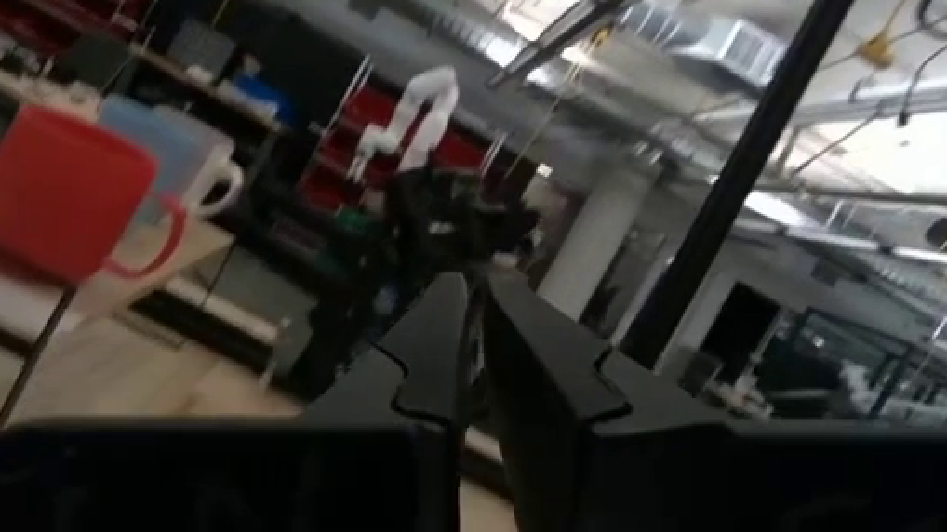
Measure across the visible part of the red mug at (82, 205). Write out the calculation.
Real size ~ 10.4 cm
Endpoints: (49, 276), (116, 137)
Apparent size = sqrt((116 - 49)**2 + (276 - 137)**2) = 154 px
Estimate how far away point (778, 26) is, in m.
3.75
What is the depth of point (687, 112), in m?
4.72
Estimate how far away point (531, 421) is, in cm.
7.8
